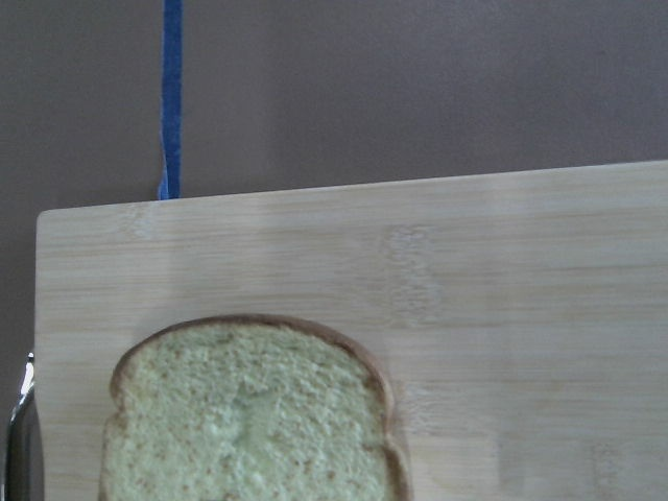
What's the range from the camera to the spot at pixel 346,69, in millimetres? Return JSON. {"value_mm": 209}
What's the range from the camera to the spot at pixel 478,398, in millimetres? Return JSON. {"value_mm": 172}
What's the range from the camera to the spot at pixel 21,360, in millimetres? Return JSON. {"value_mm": 228}
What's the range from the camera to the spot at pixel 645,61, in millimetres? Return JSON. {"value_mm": 185}
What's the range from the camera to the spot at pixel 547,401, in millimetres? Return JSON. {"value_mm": 168}
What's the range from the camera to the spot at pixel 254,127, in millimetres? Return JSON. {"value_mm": 215}
